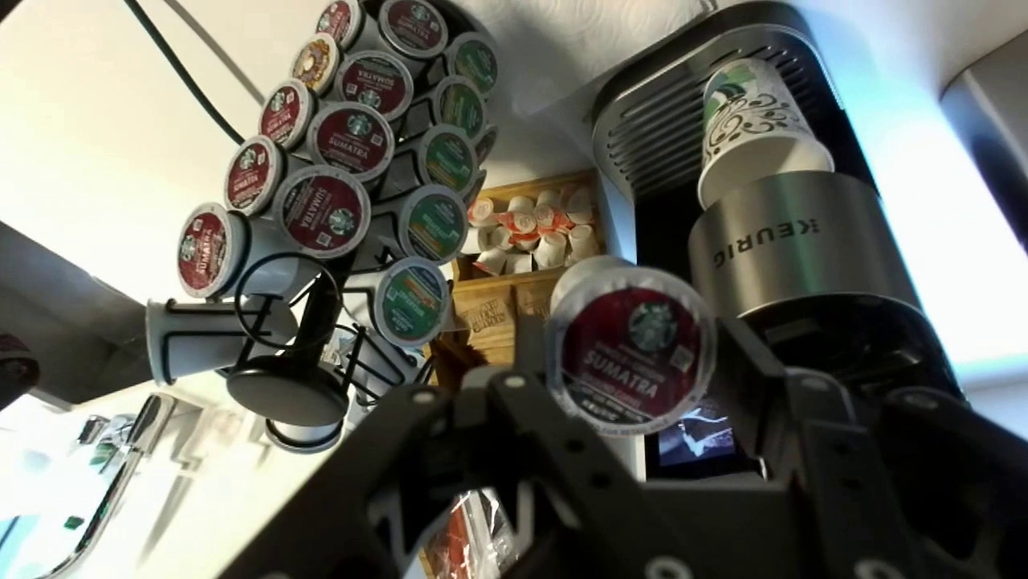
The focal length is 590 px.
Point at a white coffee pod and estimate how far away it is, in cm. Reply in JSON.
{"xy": [635, 353], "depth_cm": 15.4}
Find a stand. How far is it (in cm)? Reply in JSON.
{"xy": [289, 391], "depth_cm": 31.5}
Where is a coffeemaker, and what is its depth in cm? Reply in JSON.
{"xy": [802, 242], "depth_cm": 30.5}
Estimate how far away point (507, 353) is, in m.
0.546
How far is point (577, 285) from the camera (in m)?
0.153
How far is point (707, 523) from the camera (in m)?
0.088
